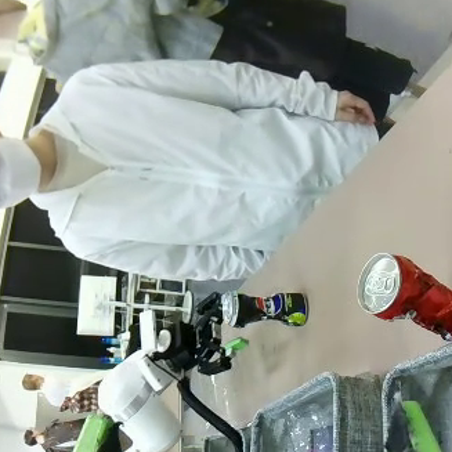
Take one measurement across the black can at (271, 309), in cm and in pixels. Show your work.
Real span ≈ 13.6 cm
Opposite edges: (223, 309), (307, 309)
Span in pixels = 307 - 223 = 84 px
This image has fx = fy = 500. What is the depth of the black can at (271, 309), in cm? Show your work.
Distance = focal length · real span / span in pixels = 500 · 13.6 / 84 = 81.0 cm
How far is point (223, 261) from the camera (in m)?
1.106
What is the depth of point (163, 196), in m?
0.963
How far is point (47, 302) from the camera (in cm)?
605.5
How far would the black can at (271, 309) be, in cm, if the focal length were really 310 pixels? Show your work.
Distance = focal length · real span / span in pixels = 310 · 13.6 / 84 = 50.2 cm
